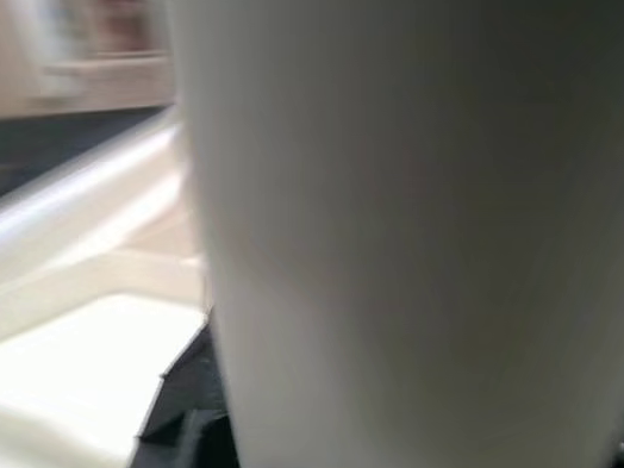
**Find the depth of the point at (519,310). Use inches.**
approximately 1.9 inches

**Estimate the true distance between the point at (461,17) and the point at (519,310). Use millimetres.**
approximately 30 millimetres

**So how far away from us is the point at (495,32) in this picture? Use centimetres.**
approximately 3.9 centimetres

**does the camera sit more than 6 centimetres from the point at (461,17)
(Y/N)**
N

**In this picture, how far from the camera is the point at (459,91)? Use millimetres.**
approximately 41 millimetres

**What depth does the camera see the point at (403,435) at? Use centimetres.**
approximately 5.9 centimetres

